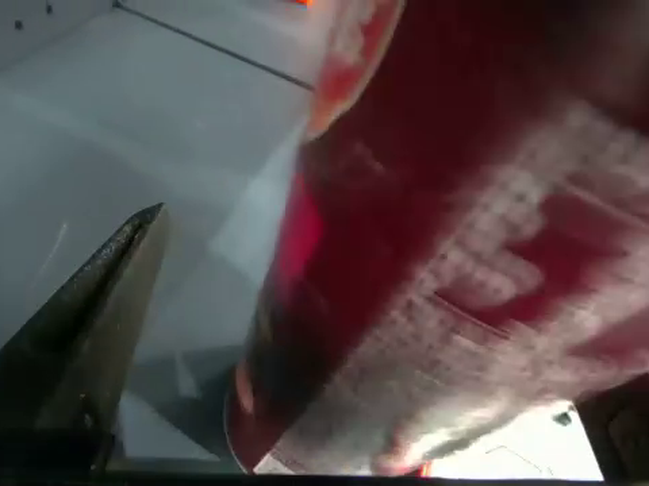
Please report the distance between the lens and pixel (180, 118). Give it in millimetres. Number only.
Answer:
269
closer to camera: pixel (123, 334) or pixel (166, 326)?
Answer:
pixel (123, 334)
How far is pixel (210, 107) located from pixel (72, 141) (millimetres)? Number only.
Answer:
85
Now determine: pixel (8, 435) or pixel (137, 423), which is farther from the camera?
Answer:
pixel (137, 423)
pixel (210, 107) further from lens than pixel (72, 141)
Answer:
yes
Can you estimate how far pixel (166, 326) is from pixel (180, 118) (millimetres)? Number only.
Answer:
140
